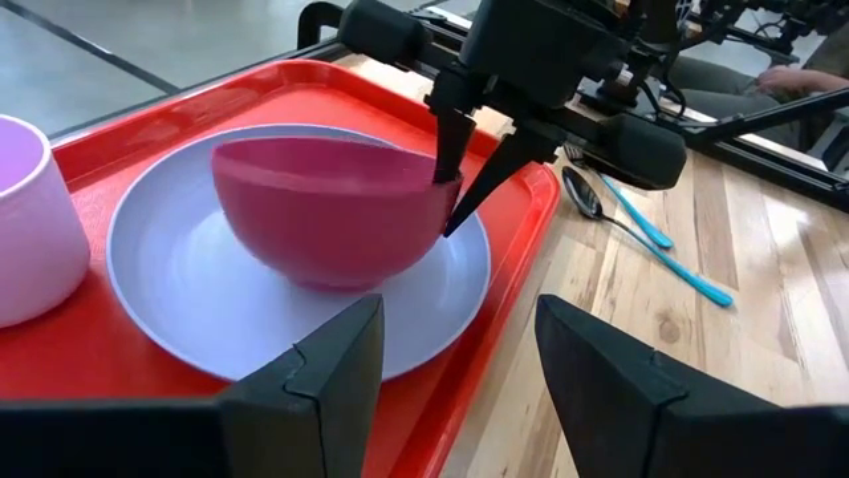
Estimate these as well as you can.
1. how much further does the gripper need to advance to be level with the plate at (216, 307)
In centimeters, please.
14.7 centimeters.
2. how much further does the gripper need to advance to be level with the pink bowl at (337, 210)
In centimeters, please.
10.7 centimeters.
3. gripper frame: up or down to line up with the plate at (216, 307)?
Down.
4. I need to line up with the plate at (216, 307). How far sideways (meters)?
0.145 meters to the left.
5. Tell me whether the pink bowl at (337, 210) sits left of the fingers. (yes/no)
Yes.
